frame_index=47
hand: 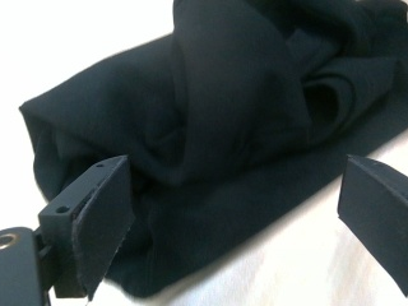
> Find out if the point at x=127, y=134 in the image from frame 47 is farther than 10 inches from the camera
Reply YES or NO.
NO.
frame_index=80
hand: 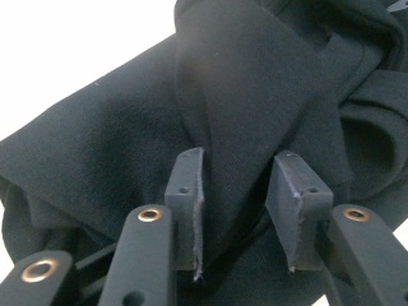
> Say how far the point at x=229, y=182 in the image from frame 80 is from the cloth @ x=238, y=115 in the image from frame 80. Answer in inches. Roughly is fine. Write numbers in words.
One inch.
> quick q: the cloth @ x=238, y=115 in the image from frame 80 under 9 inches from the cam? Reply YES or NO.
YES.
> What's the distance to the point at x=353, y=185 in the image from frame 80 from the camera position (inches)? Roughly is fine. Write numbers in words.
Four inches.
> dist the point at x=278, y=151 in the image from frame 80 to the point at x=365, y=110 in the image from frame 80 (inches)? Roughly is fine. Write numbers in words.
Two inches.
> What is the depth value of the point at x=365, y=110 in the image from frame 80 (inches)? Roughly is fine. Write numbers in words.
Five inches.
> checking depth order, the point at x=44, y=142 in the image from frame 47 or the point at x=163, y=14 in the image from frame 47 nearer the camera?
The point at x=44, y=142 in the image from frame 47.
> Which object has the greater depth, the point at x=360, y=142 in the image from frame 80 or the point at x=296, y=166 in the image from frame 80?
The point at x=360, y=142 in the image from frame 80.
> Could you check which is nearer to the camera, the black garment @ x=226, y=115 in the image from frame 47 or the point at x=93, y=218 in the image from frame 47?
The point at x=93, y=218 in the image from frame 47.
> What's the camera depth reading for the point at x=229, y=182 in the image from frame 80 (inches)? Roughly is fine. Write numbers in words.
Four inches.
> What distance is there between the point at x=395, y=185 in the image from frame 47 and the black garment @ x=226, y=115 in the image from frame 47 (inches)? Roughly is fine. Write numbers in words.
Three inches.
